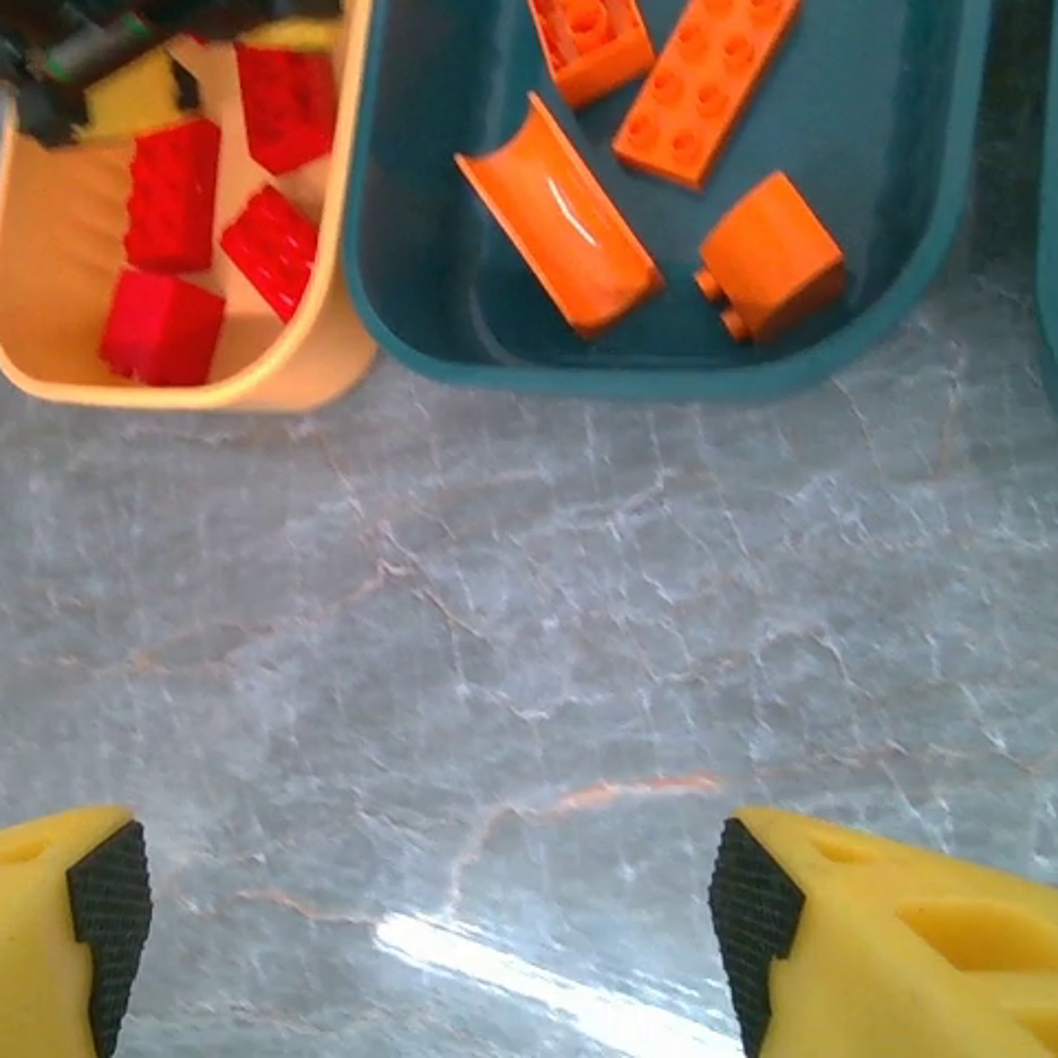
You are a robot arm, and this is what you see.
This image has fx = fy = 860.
Operator: For this image, determine the depth of the small block. In inches, please. Roughly is fine.
Robot: 10 inches
Operator: What distance is there between the long plate located at (708, 89) and the small block located at (770, 254) in inches? Roughly is fine.
Robot: 3 inches
